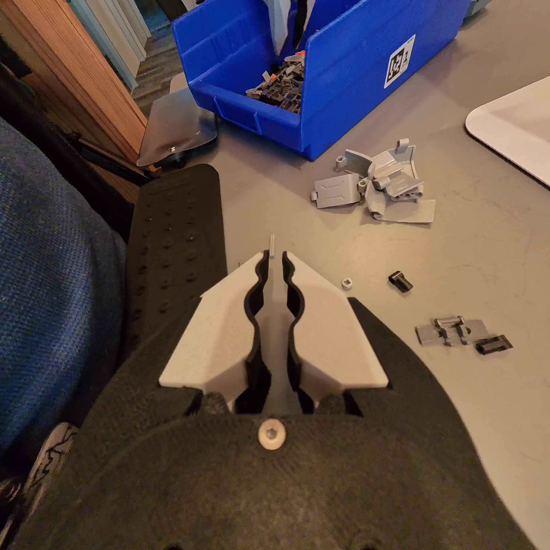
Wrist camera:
What distance separates the spot at (410, 45) from the camera? Tell me briefly.
=> The spot at (410, 45) is at a depth of 23.8 centimeters.
What distance separates the white tray at (512, 128) from the camera? Answer in a sentence.
=> The white tray at (512, 128) is at a depth of 20.5 centimeters.
What distance separates the small grey bush at (346, 282) from the camera? Answer in a sentence.
=> The small grey bush at (346, 282) is at a depth of 18.1 centimeters.
What distance separates the bin at (342, 74) from the camera? Tell me briefly.
=> The bin at (342, 74) is at a depth of 19.7 centimeters.
What distance separates the spot at (152, 67) from the camera? Tell me briefly.
=> The spot at (152, 67) is at a depth of 340.6 centimeters.
What distance separates the spot at (412, 166) from the camera? Tell me briefly.
=> The spot at (412, 166) is at a depth of 21.2 centimeters.
The spot at (71, 50) is how far from the camera? Answer in a sentence.
=> The distance from the camera to the spot at (71, 50) comes out to 38.8 centimeters.
